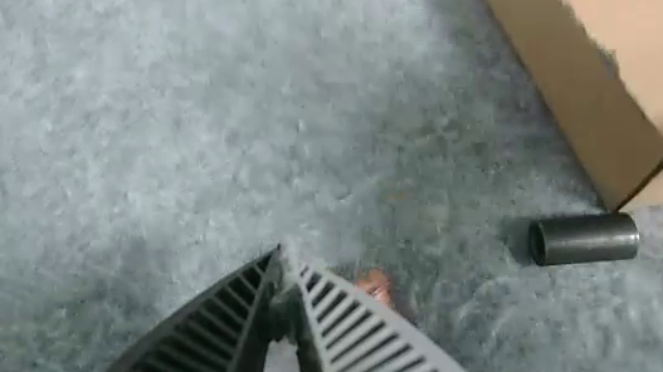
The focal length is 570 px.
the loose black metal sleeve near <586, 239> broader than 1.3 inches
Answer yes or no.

No

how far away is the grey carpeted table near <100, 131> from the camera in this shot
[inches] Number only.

10.0

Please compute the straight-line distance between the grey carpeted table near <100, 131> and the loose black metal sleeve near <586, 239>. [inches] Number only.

8.1

